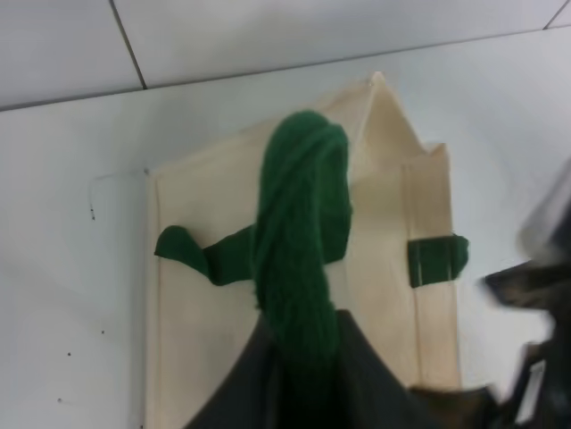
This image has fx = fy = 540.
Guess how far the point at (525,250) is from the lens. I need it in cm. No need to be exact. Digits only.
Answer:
48
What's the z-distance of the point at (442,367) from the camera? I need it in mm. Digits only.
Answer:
442
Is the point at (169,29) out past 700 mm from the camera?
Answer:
no
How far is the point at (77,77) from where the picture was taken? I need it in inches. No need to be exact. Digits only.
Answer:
18
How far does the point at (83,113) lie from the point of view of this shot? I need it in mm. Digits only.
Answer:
481
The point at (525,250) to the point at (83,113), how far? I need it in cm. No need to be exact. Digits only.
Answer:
41
